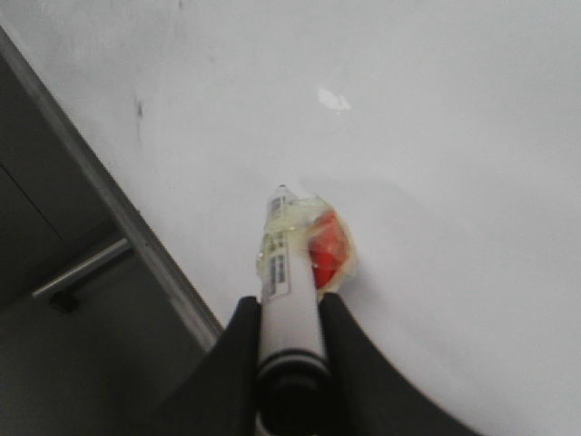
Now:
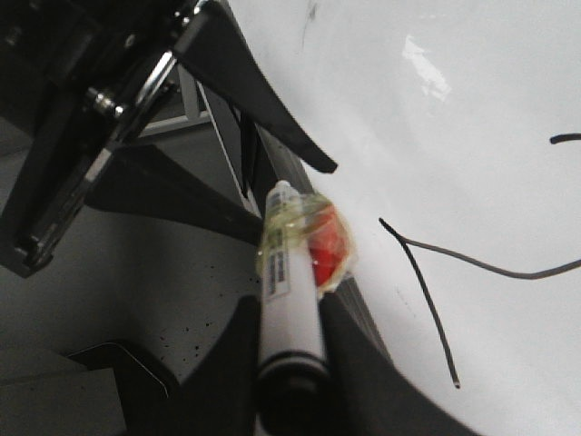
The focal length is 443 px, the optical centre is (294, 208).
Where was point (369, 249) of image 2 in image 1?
hidden
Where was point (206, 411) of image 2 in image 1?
on the gripper
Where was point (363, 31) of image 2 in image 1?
[181, 114]
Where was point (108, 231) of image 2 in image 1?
[80, 379]
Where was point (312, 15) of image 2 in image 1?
[140, 114]
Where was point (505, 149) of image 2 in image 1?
[318, 178]
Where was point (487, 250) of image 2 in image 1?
hidden
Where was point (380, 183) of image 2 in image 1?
[236, 247]
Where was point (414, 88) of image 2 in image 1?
[234, 149]
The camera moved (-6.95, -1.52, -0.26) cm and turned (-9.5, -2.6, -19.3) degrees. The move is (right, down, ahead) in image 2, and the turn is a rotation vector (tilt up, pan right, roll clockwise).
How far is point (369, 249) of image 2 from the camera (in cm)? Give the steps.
Same point in image 1: hidden, so can't triangulate
Depth ≈ 25.5 cm
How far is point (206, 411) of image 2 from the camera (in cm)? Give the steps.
Same point in image 1: it moves with the camera, so can't triangulate
Depth ≈ 6.7 cm
